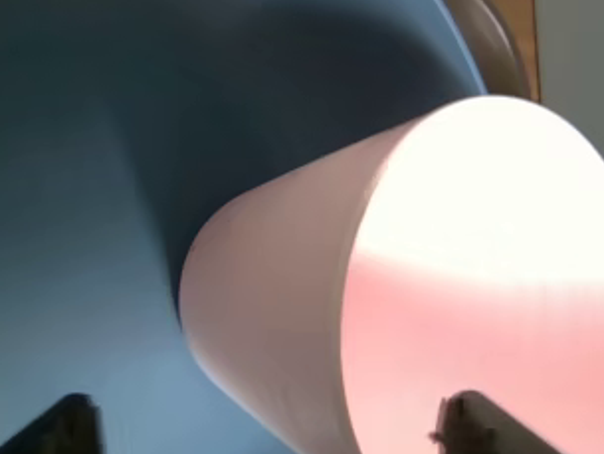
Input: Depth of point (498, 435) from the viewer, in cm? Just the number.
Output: 8.7
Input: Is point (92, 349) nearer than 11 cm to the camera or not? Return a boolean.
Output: False
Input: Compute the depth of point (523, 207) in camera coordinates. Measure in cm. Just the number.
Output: 13.0
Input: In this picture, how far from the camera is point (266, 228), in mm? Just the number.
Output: 125
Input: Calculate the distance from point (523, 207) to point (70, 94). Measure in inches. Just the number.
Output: 4.3
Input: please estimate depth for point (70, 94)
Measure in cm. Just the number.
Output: 15.6
